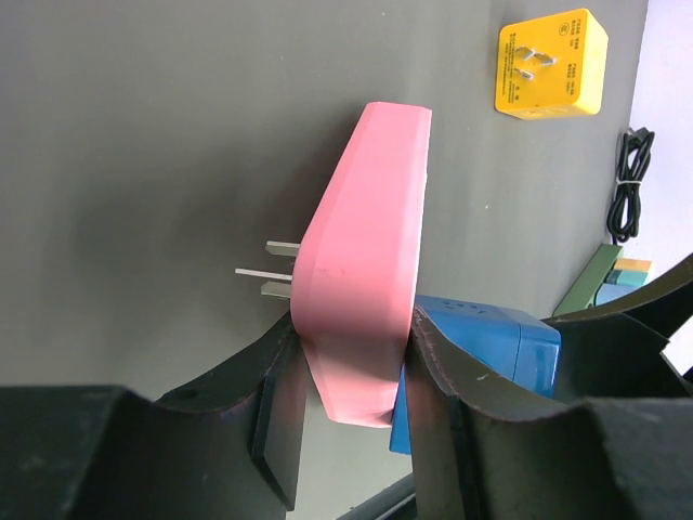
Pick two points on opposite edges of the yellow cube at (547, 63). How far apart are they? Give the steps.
Real size ≈ 7.6 cm
Endpoints: (498, 60), (604, 67)
Size in pixels = √((604 - 498)² + (67 - 60)²) = 106 px
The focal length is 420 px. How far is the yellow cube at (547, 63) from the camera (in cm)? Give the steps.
Distance from the camera = focal length · real size / size in pixels = 420 · 7.6 / 106 = 30.1 cm
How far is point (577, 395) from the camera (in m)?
0.218
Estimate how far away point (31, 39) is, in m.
0.108
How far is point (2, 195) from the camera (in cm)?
10.8
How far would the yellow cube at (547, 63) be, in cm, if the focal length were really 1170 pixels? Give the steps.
Distance from the camera = focal length · real size / size in pixels = 1170 · 7.6 / 106 = 83.9 cm
